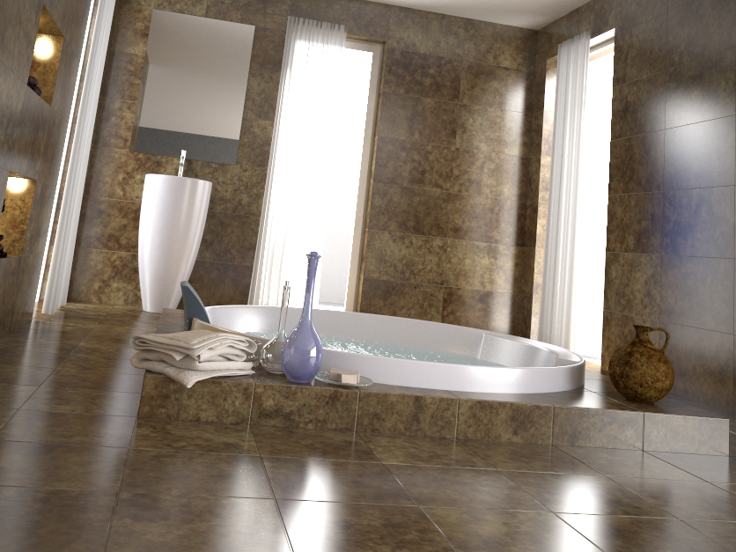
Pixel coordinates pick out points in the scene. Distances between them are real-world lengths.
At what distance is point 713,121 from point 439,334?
1.85 metres

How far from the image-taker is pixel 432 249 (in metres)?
5.96

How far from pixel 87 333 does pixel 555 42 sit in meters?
3.97

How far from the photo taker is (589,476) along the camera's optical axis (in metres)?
2.38

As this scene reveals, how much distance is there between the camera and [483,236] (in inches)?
238

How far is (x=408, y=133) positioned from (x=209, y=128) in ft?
5.03

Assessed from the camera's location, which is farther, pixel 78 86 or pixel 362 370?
pixel 78 86

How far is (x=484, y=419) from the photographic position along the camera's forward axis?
2670 millimetres

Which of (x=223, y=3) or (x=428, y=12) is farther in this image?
(x=428, y=12)

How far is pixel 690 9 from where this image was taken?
4142 millimetres

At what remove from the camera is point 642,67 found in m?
4.60

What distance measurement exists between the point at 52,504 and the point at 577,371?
2118 millimetres

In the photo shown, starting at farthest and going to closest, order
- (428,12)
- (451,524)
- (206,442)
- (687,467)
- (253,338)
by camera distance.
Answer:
(428,12) > (253,338) > (687,467) > (206,442) > (451,524)

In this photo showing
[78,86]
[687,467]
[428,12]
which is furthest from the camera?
[428,12]

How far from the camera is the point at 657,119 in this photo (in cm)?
444

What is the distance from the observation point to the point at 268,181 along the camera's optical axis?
5.59 meters

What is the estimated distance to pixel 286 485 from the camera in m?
1.95

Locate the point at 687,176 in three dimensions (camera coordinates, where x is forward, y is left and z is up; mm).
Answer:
(4176, -1739, 537)

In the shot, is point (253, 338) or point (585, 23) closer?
point (253, 338)

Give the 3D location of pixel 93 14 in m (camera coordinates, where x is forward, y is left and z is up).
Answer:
(5.08, 1.94, 1.81)

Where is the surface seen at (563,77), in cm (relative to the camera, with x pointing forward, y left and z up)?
(550, -146, 145)

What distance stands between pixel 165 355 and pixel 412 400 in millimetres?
797

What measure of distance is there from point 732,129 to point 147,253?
11.8ft
